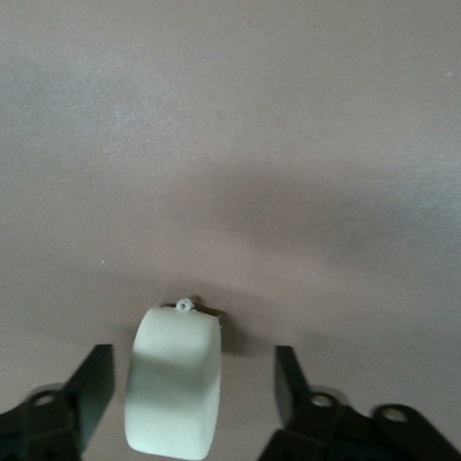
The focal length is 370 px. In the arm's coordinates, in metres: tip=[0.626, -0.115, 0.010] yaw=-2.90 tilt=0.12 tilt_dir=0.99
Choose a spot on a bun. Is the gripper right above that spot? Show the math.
Bun: at (174, 379)
Spot straight below the gripper: (192, 375)
Offset right in the picture ~ -0.002 m
Offset up in the picture ~ 0.014 m
Picture right, in the arm's axes = (cos(yaw), sin(yaw)) = (cos(-2.90), sin(-2.90)) = (-0.971, -0.239)
Picture up, in the arm's axes = (-sin(yaw), cos(yaw)) = (0.239, -0.971)
Move = offset right * picture right + offset up * picture up = -0.002 * (-0.971, -0.239) + 0.014 * (0.239, -0.971) = (0.005, -0.013) m
Target = tip + move = (0.626, -0.115) + (0.005, -0.013) = (0.631, -0.128) m
Distance to move = sqrt(0.005**2 + (-0.013)**2) = 0.014 m
Lined up (within 0.02 m)? 0.014 < 0.02, so yes
